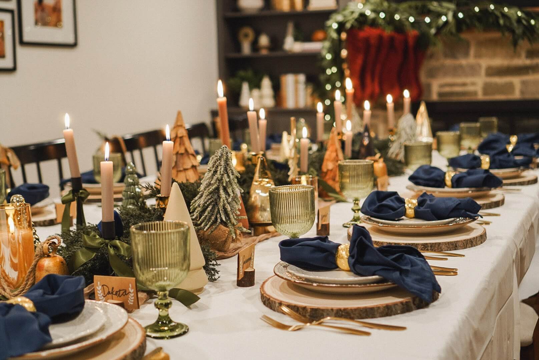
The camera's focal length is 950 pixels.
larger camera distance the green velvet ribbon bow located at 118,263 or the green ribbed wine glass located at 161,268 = the green velvet ribbon bow
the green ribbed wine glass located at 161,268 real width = 0.09 meters
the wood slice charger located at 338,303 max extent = 0.29 meters
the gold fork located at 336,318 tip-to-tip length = 0.20 meters
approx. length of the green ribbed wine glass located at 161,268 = 0.18 meters
